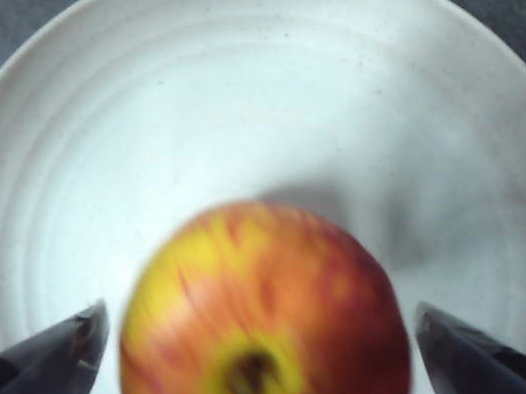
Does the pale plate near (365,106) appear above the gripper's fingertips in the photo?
yes
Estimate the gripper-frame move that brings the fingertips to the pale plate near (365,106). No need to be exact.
32 mm to the right / 56 mm up / 32 mm forward
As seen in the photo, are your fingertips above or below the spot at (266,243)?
below
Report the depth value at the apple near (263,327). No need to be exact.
87 mm
